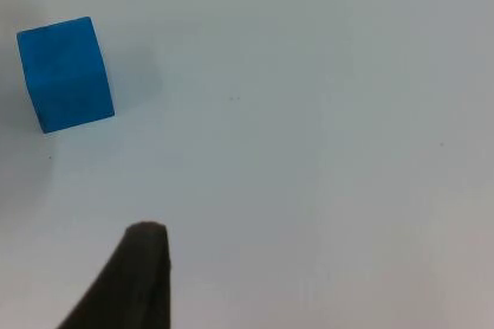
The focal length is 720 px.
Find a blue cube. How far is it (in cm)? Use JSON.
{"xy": [65, 73], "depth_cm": 44.2}
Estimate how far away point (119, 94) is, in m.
0.493
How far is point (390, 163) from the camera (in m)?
0.450
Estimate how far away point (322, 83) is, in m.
0.493
